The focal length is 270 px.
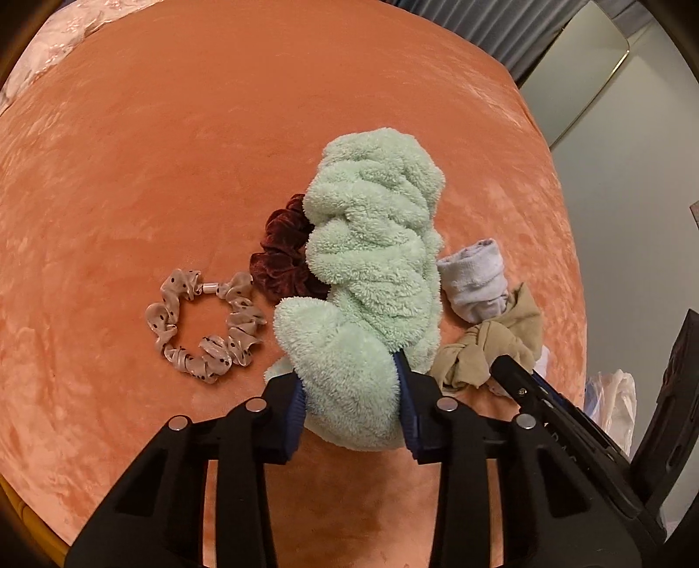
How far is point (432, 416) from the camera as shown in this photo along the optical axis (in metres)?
0.08

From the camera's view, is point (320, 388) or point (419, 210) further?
point (419, 210)

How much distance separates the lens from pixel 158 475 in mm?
47

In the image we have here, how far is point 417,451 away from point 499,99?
74.1 cm

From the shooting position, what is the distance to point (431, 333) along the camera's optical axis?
0.418 ft

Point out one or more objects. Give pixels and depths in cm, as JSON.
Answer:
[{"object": "orange velvet bed", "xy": [175, 153], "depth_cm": 18.4}]

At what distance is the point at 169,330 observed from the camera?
5.26 inches

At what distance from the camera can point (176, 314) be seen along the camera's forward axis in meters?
0.14

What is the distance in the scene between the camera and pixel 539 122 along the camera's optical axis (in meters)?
1.31

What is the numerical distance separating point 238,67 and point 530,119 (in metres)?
0.70

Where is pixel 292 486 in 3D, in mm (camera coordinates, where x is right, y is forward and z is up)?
(-37, 133, -130)

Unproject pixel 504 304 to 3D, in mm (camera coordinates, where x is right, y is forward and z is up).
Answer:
(118, 183, -16)

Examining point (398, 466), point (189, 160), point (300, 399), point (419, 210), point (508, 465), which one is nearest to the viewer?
point (508, 465)

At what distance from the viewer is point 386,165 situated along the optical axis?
0.12 m

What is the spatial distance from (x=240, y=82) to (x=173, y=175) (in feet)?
0.55

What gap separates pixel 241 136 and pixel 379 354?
0.23 metres

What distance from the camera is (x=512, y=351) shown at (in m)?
0.16

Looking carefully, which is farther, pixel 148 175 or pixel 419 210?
pixel 148 175
